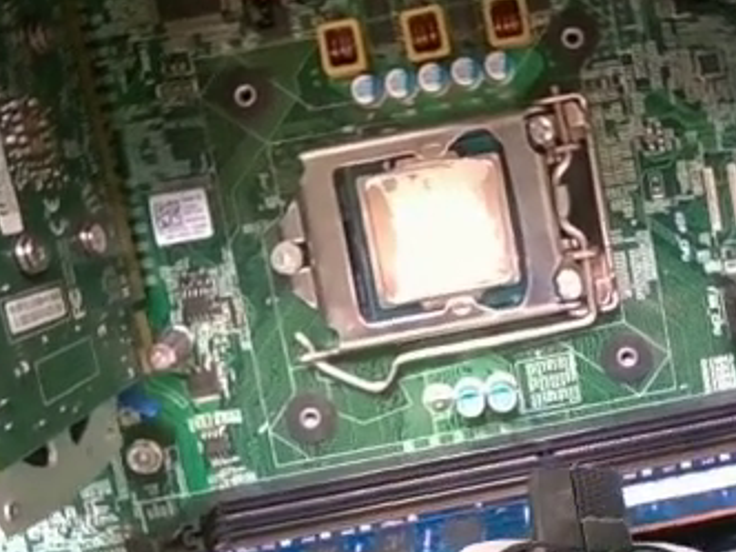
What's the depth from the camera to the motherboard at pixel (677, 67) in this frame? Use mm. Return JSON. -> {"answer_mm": 191}
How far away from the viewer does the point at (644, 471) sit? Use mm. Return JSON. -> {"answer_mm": 192}
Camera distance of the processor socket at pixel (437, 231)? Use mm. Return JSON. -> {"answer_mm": 196}
